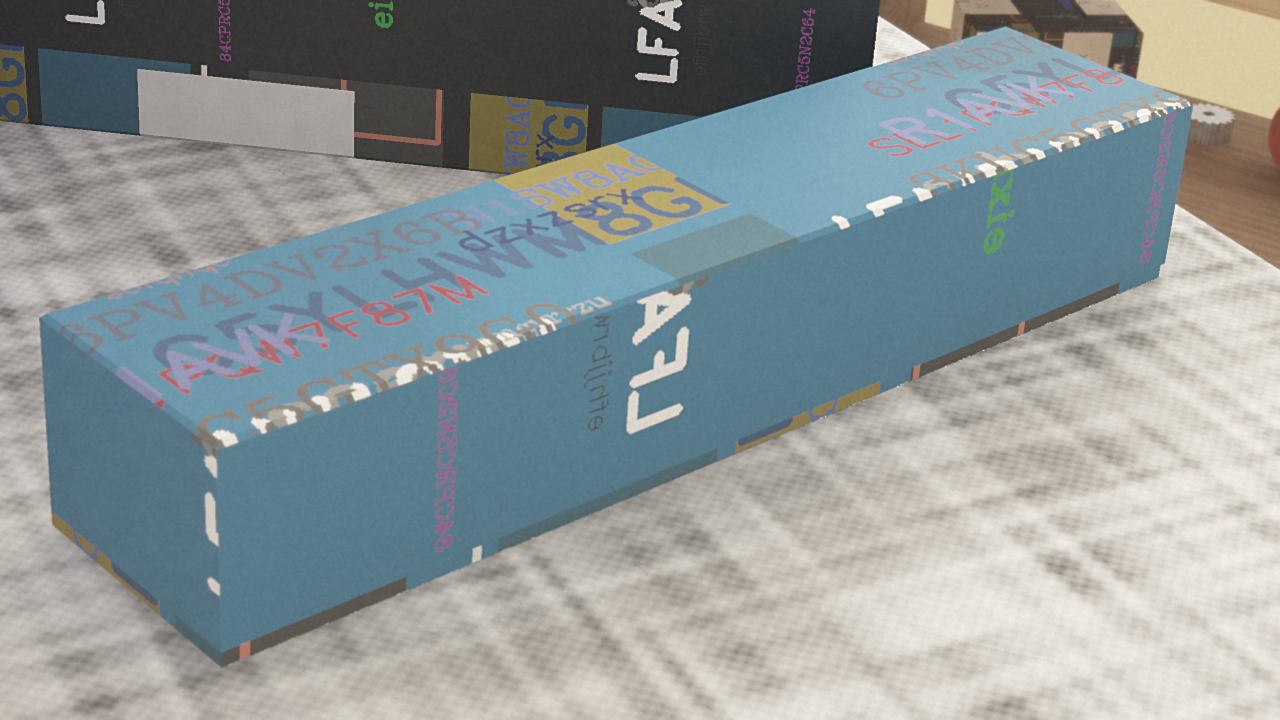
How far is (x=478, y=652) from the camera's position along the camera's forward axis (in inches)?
13.54

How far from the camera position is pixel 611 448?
0.373m

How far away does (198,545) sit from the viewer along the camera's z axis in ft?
1.085

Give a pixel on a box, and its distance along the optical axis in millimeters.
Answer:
(586, 329), 359 millimeters

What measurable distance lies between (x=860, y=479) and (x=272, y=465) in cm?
10.5

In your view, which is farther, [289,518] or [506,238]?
[506,238]

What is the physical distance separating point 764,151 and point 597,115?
0.071 m

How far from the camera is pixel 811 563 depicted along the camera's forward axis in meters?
0.369

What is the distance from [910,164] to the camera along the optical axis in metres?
0.412

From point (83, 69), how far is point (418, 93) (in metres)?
0.067

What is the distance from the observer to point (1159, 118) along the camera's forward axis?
0.440 metres

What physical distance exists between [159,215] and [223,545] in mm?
147

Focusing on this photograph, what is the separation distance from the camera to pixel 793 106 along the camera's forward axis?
431mm

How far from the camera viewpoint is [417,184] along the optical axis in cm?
47.9

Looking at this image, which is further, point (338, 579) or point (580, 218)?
point (580, 218)

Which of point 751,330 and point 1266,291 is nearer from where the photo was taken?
point 751,330

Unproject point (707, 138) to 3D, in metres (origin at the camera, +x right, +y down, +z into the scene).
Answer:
(0.011, -0.037, 0.416)

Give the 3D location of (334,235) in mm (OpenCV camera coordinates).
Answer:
(-46, -19, 375)
